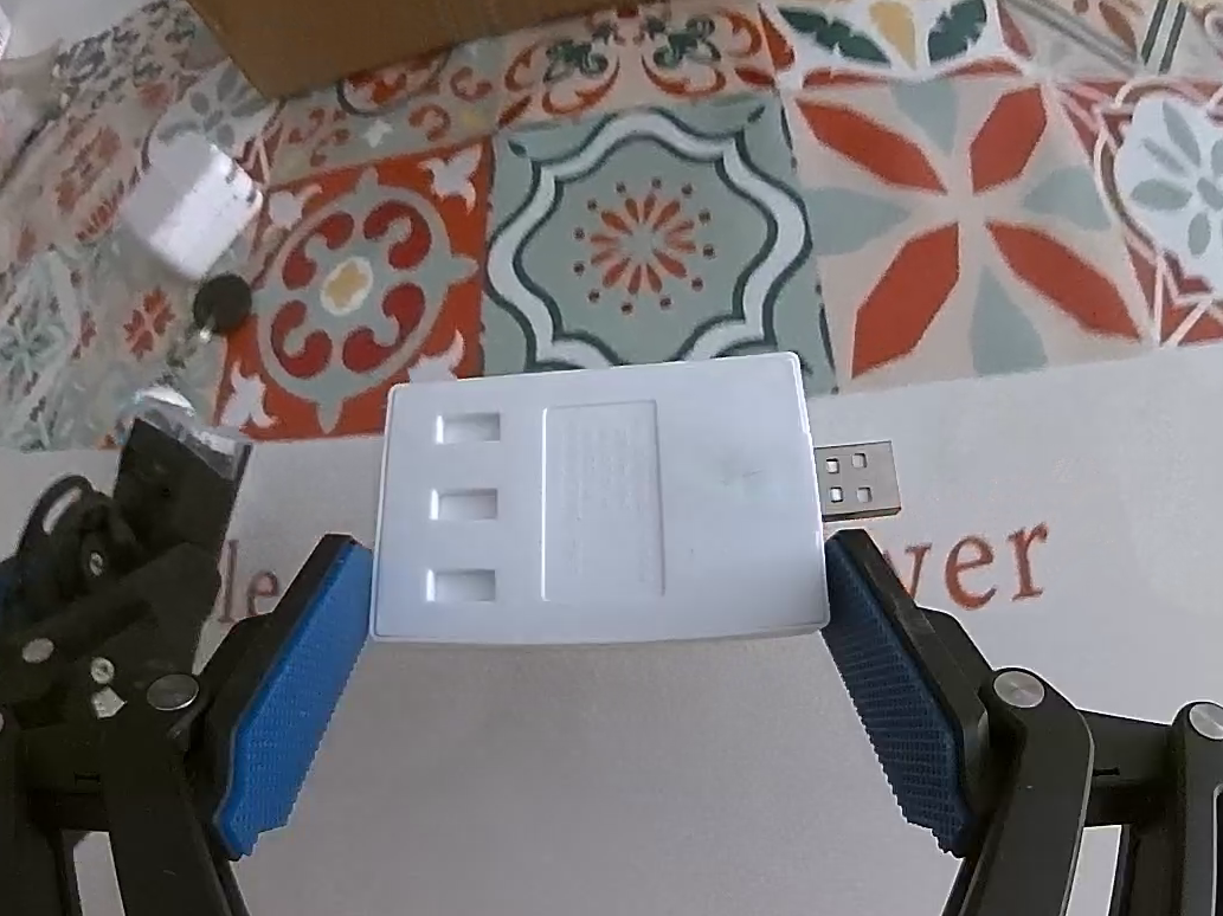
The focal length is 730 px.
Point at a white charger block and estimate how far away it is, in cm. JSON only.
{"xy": [642, 500], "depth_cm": 11.5}
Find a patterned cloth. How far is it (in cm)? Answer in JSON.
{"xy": [1096, 100], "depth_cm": 18.6}
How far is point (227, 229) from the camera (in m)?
0.235
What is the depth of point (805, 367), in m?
0.175
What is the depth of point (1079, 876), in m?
0.107
